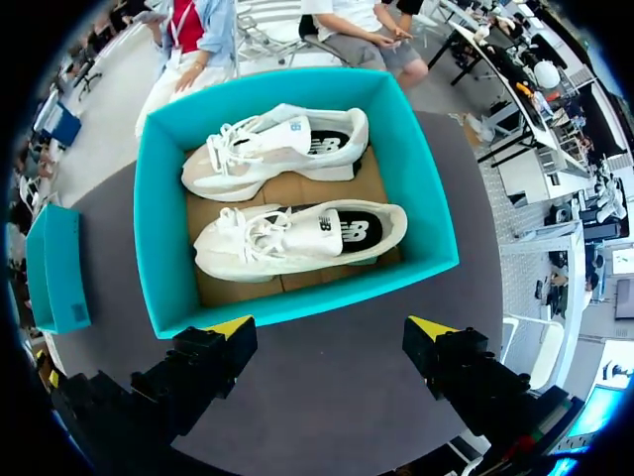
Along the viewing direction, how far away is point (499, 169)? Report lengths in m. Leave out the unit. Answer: 1.458
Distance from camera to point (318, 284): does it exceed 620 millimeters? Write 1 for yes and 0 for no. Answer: 0
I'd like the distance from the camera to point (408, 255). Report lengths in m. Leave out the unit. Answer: 0.330
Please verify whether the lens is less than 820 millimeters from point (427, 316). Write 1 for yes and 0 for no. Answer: 1
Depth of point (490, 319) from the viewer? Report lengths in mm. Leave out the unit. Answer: 400
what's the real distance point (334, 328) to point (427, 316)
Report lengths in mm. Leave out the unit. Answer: 187
